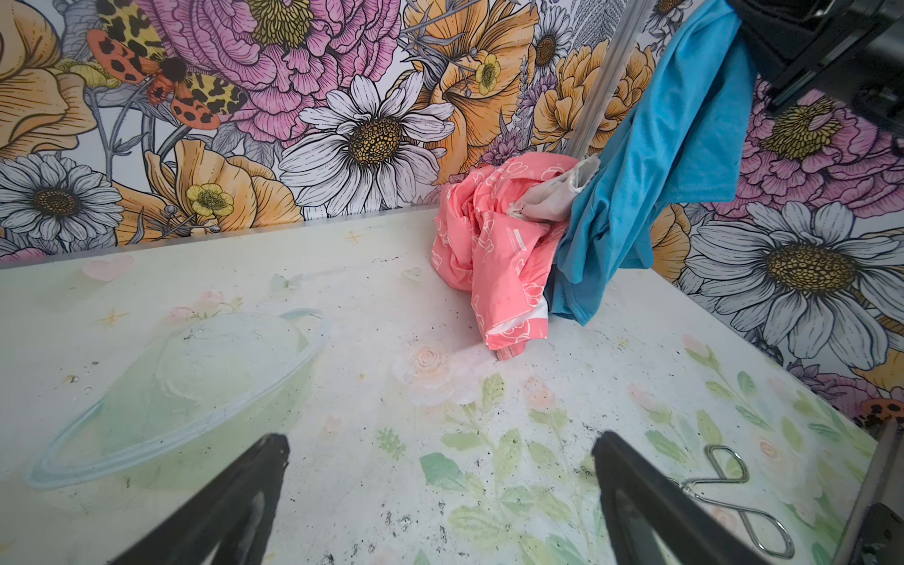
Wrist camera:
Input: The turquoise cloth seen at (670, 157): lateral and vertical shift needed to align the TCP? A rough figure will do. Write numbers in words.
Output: Right: nine inches and up: two inches.
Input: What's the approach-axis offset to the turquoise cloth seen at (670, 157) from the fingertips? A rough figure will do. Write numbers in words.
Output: Ten inches.
